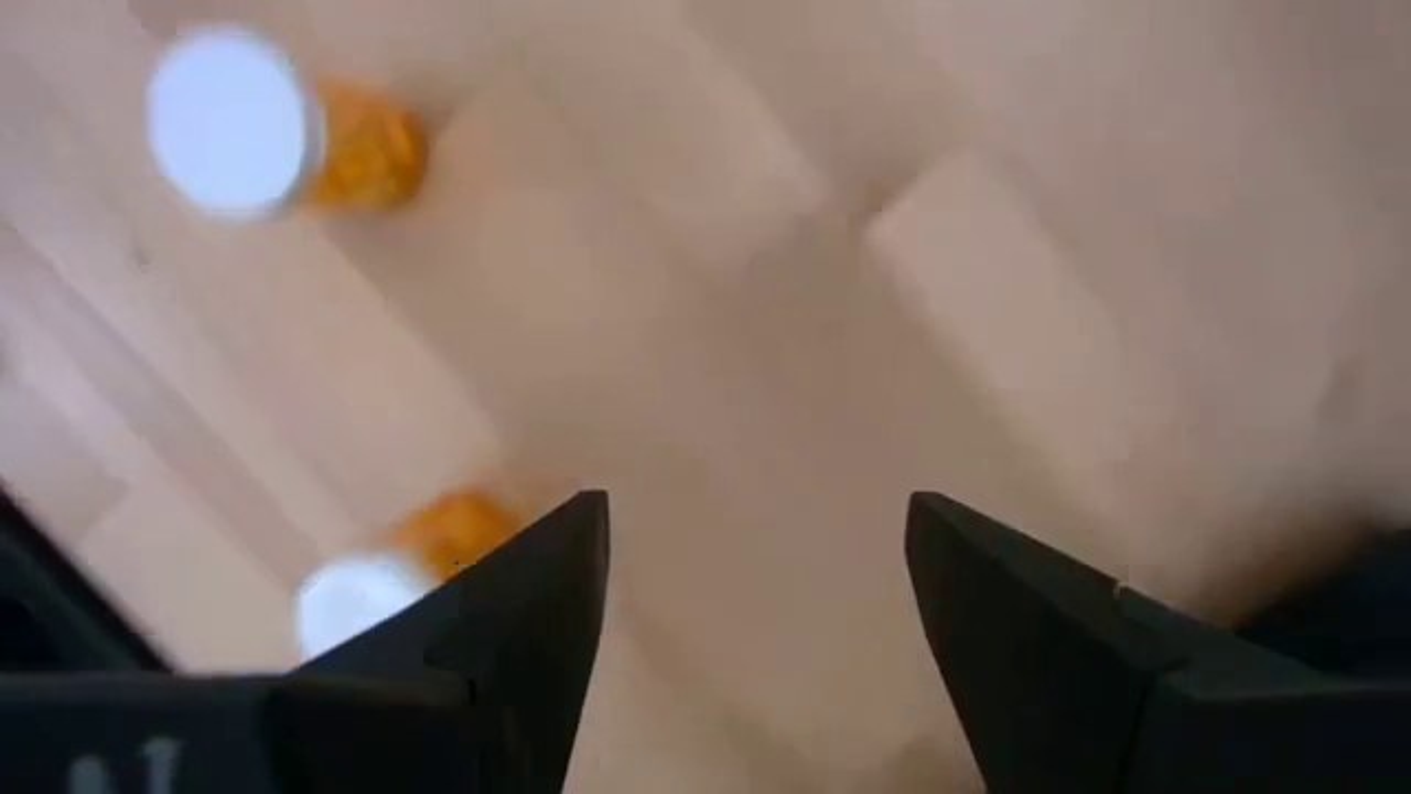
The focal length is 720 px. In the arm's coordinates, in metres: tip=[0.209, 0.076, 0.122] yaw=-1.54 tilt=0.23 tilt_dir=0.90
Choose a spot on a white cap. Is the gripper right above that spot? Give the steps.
White cap: pixel (232, 109)
Where the gripper would land: (808, 372)
Offset right in the image ~ -0.143 m
Offset up in the image ~ 0.075 m
Image right, in the arm's axes = (cos(yaw), sin(yaw)) = (cos(-1.54), sin(-1.54)) = (0.031, -1.000)
Image up, in the arm's axes = (-sin(yaw), cos(yaw)) = (1.000, 0.031)
Move = offset right * image right + offset up * image up = -0.143 * (0.031, -1.000) + 0.075 * (1.000, 0.031) = (0.071, 0.145) m
Target = tip + move = (0.209, 0.076) + (0.071, 0.145) = (0.280, 0.221) m
Distance to move = sqrt(0.071**2 + 0.145**2) = 0.161 m
Lined up (within 0.02 m)? 0.161 >= 0.02, so no
